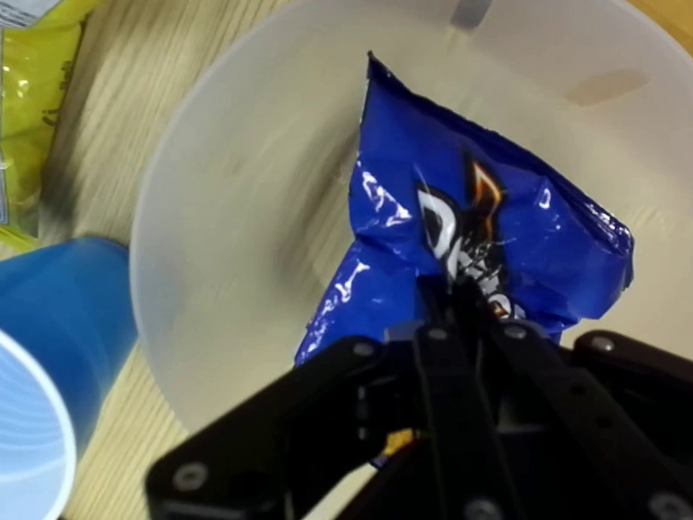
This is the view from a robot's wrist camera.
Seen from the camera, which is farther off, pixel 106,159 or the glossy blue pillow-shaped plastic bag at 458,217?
pixel 106,159
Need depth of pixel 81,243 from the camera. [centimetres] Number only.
24.2
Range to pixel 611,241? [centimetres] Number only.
15.0
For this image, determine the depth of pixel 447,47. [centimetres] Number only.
21.8
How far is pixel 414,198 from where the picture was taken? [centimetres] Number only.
15.4
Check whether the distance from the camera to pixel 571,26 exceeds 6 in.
yes
